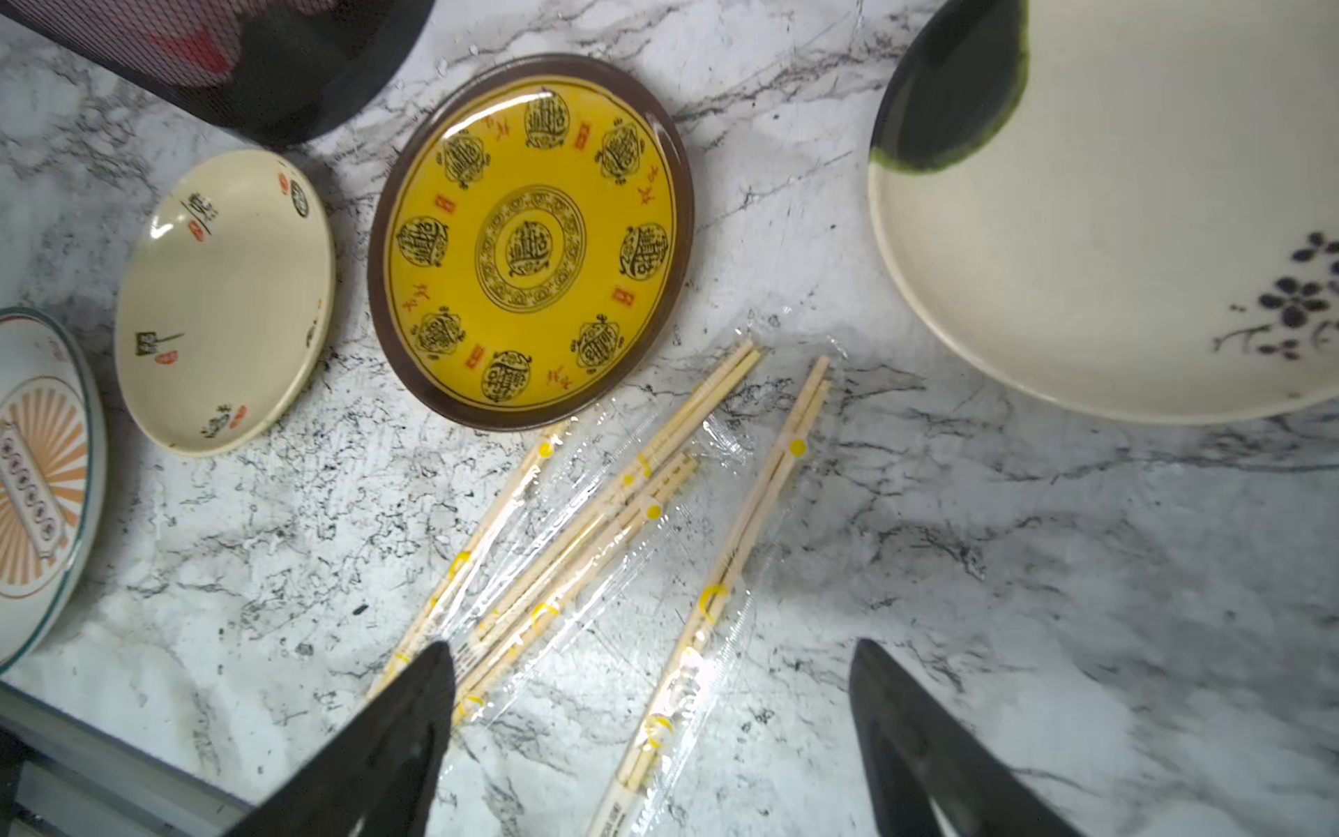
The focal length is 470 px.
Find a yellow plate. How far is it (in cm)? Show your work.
Location: (532, 228)
Opposite edges: (492, 428), (569, 55)
Span in the image = √((569 - 492)² + (428 - 55)²) = 381 px
Physical span ≈ 15.6 cm
Distance from the camera = focal length × physical span / span in the image = 470 × 15.6 / 381 = 19.2 cm
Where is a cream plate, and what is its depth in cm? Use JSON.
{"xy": [230, 274], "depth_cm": 26.5}
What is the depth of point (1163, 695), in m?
0.138
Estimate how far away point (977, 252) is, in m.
0.161
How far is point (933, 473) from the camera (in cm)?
16.1
